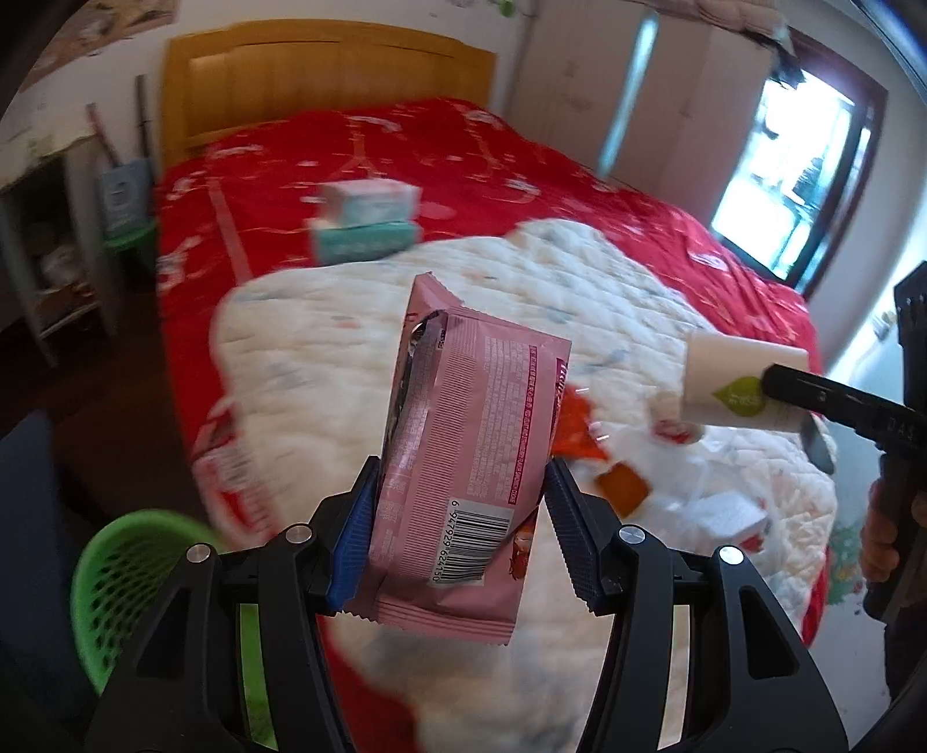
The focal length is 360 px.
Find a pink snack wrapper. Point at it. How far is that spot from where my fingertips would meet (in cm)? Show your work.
Where the fingertips would meet: pixel (465, 467), depth ≈ 13.1 cm
Pink snack wrapper: pixel (464, 464), depth ≈ 10.5 cm
Ahead = object depth - fingertip depth = 10.5 - 13.1 = -2.6 cm
Right of the fingertips ≈ 0.0 cm
Down from the fingertips ≈ -0.8 cm
Straight-line distance = sqrt(ahead^2 + right^2 + down^2) = sqrt((-2.6)^2 + 0.0^2 + (-0.8)^2) = 2.7 cm
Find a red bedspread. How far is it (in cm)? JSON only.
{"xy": [406, 174], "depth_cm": 87.6}
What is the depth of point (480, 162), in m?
1.172
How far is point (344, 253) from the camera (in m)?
0.461
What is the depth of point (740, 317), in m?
0.689
